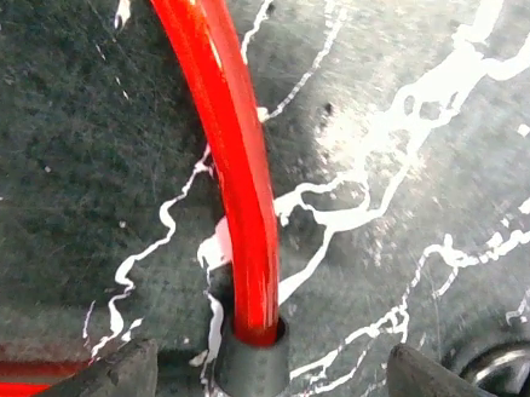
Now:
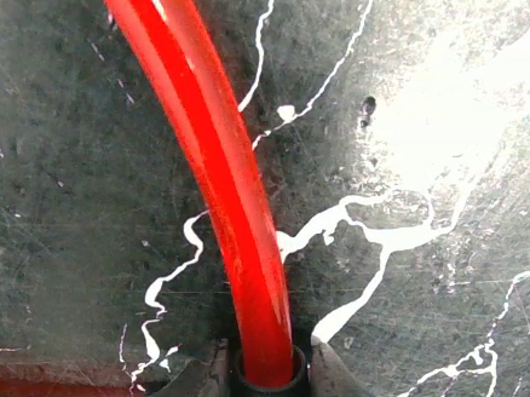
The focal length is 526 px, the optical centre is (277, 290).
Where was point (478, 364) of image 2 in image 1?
[394, 325]
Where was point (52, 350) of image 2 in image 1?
[16, 329]
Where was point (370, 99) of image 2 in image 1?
[328, 106]
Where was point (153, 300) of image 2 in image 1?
[123, 277]
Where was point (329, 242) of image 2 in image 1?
[285, 223]
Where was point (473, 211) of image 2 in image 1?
[400, 198]
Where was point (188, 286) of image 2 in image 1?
[157, 263]
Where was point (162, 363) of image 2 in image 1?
[124, 336]
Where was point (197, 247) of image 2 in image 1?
[170, 228]
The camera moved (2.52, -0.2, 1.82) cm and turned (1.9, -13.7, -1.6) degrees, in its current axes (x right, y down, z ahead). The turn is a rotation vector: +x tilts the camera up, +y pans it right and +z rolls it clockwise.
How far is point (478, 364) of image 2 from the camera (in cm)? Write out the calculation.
Match in image 1: (394, 325)
Lens distortion: small
Corrected for the turn = (394, 325) rotated by (-1.9, 13.7, 1.6) degrees = (535, 352)
Parallax in x = 535 − 478 = 57 px
Pixels from centre = 535 − 277 = 258 px
Depth = (focal length × move right − pixels from centre × move ahead) ÷ parallax = (526 × 2.52 − 258 × 1.82) ÷ 57 = (1325.52 − 469.56) ÷ 57 = 855.96 ÷ 57 = 15.0 cm
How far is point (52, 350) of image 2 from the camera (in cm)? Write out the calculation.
Match in image 1: (16, 329)
Lens distortion: small
Corrected for the turn = (16, 329) rotated by (-1.9, 13.7, 1.6) degrees = (157, 338)
Parallax in x = 157 − 52 = 105 px
Pixels from centre = 157 − 277 = -120 px
Depth = (focal length × move right − pixels from centre × move ahead) ÷ parallax = (526 × 2.52 − (-120) × 1.82) ÷ 105 = (1325.52 − (-218.4)) ÷ 105 = 1543.92 ÷ 105 = 14.7 cm
